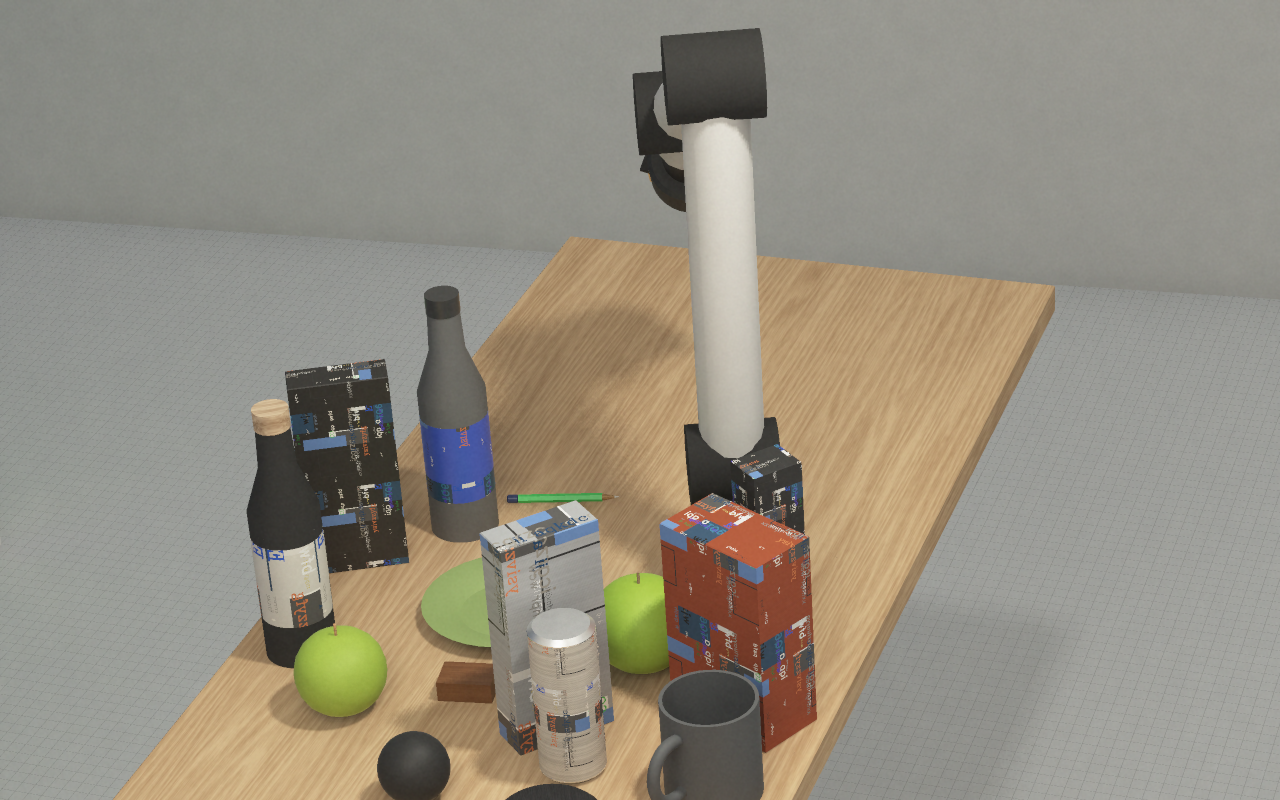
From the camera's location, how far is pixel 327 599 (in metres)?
2.64

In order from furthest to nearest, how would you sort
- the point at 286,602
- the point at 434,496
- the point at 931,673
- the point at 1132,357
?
1. the point at 1132,357
2. the point at 931,673
3. the point at 434,496
4. the point at 286,602

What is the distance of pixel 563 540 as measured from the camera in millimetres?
2450

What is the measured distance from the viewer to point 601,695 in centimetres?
246.5

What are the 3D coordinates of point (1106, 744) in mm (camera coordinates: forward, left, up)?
(4006, -586, -433)

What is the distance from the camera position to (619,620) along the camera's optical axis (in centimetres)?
256.4

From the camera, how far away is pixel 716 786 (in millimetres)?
2413

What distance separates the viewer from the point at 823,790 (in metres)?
3.96

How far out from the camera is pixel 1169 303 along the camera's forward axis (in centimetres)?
502.8

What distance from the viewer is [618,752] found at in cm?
251.3

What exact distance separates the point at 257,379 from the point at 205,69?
2.067 feet

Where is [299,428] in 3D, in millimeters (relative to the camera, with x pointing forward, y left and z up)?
(2701, 288, -24)

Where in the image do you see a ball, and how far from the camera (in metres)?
(413, 766), 2.435 metres

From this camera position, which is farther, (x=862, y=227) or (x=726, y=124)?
(x=862, y=227)

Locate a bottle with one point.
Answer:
[286,540]

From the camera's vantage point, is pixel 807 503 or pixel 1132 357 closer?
pixel 807 503

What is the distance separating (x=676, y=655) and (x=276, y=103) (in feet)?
9.66

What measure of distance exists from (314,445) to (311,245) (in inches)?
107.28

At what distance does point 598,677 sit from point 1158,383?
8.213ft
